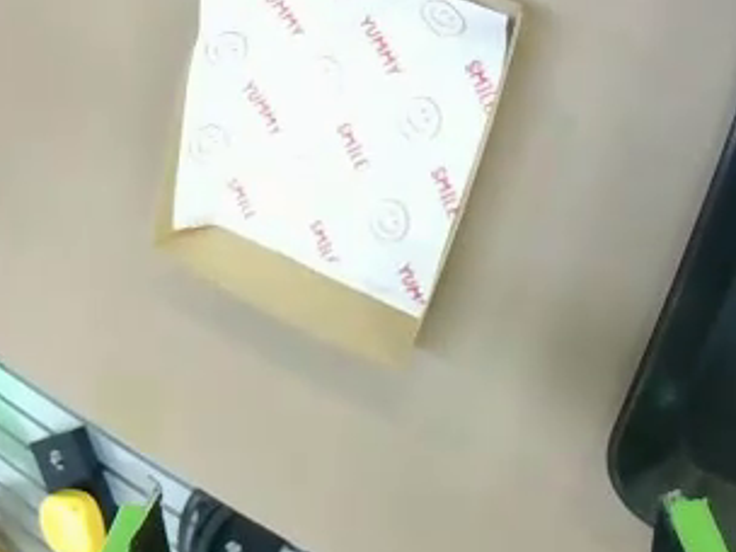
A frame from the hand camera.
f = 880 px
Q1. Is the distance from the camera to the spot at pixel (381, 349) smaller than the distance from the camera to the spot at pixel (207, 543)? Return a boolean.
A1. True

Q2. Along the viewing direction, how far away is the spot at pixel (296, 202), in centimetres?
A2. About 37.5 cm

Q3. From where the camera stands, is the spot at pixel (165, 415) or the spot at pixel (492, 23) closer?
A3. The spot at pixel (492, 23)

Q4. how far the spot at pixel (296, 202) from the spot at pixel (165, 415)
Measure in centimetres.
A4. About 13.8 cm

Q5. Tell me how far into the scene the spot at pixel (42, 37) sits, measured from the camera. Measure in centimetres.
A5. About 42.6 cm

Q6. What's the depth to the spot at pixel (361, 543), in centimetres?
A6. About 39.6 cm

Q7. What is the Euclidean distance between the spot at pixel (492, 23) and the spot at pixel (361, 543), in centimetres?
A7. About 23.8 cm

